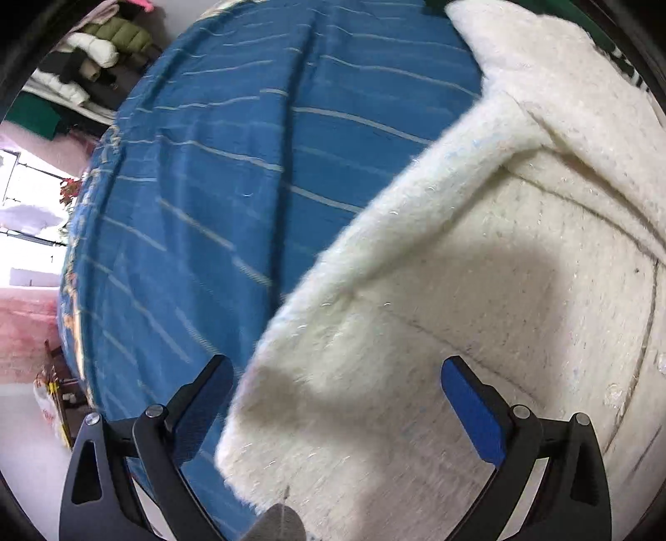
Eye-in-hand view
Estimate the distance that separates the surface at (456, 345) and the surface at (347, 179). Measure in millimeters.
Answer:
approximately 141 mm
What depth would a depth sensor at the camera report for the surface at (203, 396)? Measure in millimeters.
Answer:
approximately 80 mm
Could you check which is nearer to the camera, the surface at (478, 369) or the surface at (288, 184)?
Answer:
the surface at (478, 369)
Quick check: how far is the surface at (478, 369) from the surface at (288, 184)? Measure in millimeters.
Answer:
approximately 189 mm
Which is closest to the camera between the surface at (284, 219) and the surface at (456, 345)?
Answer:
the surface at (456, 345)
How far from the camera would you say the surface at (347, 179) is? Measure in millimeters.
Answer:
approximately 187 mm
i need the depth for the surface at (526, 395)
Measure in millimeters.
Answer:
approximately 98 mm
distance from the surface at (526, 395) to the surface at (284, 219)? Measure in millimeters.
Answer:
approximately 204 mm
